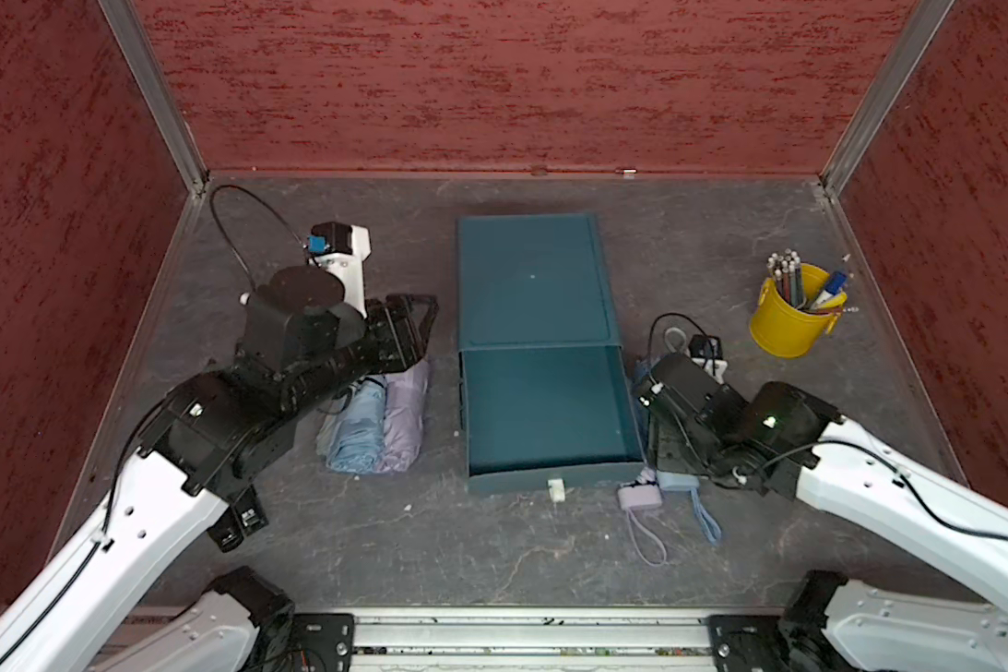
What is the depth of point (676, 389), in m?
0.600
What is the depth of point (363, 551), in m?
0.827
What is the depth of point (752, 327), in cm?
103.2
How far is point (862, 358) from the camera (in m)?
1.005
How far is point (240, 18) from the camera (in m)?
1.017
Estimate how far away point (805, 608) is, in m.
0.667
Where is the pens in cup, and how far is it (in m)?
(786, 266), 0.894 m
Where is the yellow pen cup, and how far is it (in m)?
(787, 330), 0.951 m
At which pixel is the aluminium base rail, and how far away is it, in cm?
(314, 659), 74.2 cm
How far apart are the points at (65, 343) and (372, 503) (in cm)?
46.4
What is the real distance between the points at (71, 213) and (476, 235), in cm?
55.3
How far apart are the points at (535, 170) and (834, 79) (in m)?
0.528
